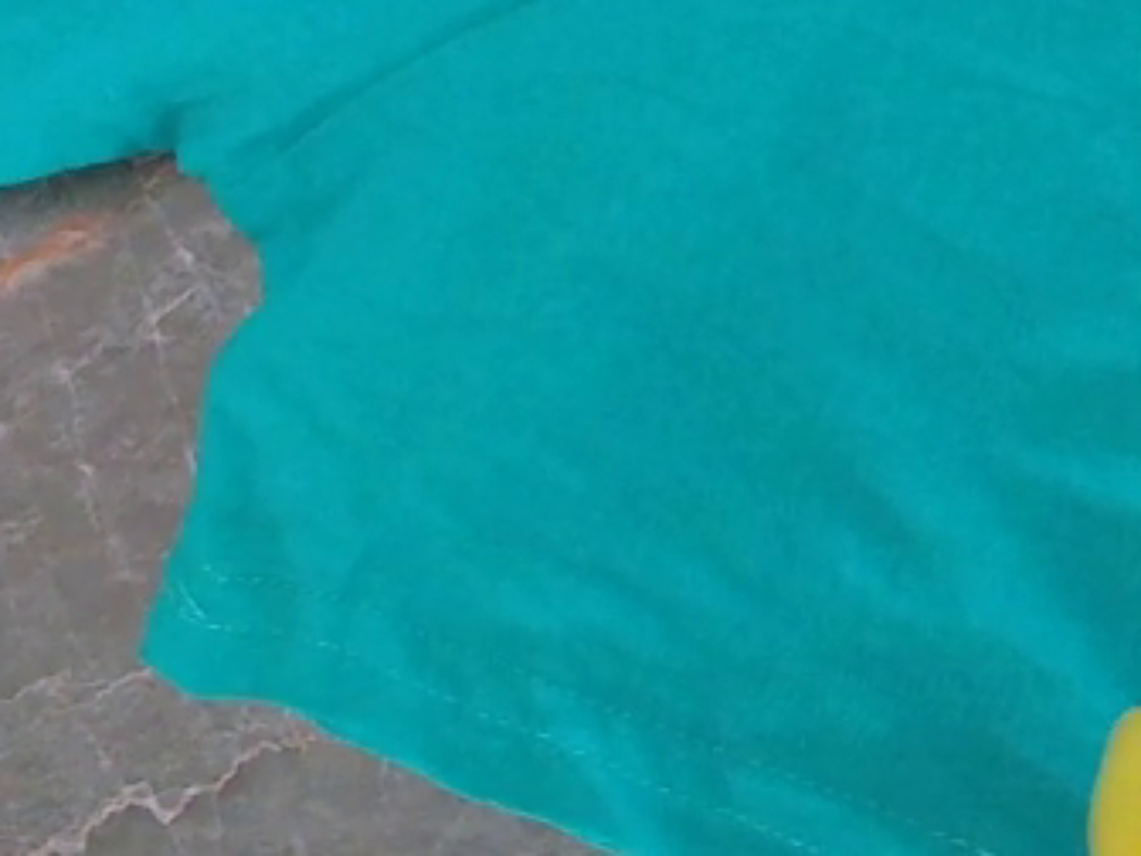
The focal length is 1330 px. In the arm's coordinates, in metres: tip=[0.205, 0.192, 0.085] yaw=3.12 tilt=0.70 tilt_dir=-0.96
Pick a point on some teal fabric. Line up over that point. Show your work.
Teal fabric: pixel (847, 22)
Going straight down, the gripper lands at: (757, 628)
Error right in the image ~ 0.011 m
Error up in the image ~ 0.070 m
Image right, in the arm's axes = (cos(yaw), sin(yaw)) = (cos(3.12), sin(3.12)) = (-1.000, 0.022)
Image up, in the arm's axes = (-sin(yaw), cos(yaw)) = (-0.022, -1.000)
Move = error right * image right + error up * image up = 0.011 * (-1.000, 0.022) + 0.070 * (-0.022, -1.000) = (-0.013, -0.070) m
Goal = tip + move = (0.205, 0.192) + (-0.013, -0.070) = (0.192, 0.122) m
Distance to move = sqrt((-0.013)**2 + (-0.070)**2) = 0.071 m
Lined up to begin with (within 0.02 m)? 0.071 >= 0.02, so no
